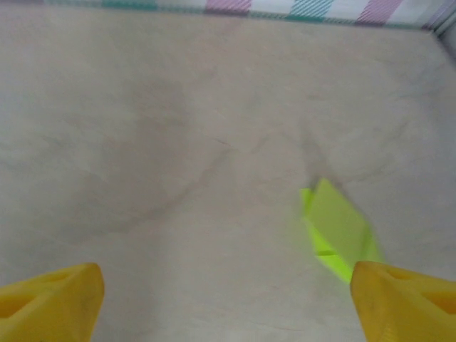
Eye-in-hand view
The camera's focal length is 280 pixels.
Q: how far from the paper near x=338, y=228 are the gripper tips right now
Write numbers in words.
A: twenty-nine centimetres
